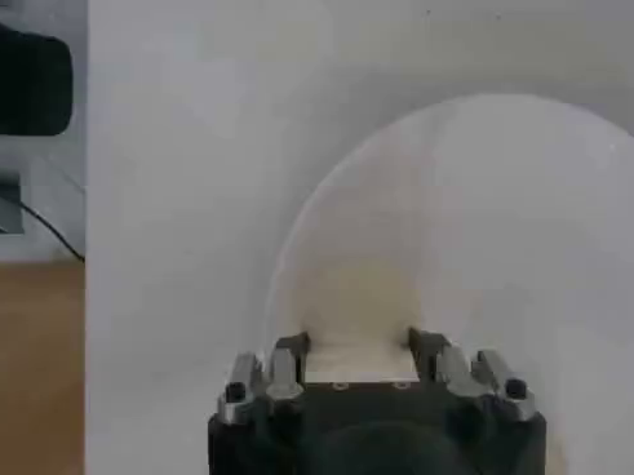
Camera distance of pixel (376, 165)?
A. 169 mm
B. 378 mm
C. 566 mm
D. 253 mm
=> D. 253 mm
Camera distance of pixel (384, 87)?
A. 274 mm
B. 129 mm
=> A. 274 mm
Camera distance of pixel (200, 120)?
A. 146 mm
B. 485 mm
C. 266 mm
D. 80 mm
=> C. 266 mm
